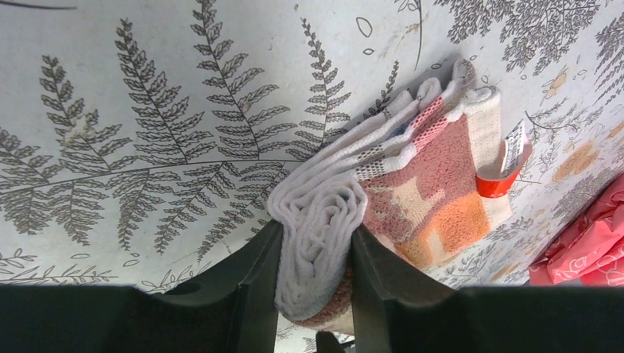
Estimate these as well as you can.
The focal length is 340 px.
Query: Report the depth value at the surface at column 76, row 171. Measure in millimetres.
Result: 95 millimetres
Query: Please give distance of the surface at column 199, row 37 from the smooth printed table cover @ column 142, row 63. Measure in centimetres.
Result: 1.5 centimetres
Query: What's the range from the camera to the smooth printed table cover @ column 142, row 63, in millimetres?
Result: 86 millimetres
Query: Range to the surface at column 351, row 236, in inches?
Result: 4.7 inches
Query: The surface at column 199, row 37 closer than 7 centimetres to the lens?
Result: no
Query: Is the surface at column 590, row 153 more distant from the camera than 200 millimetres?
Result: yes
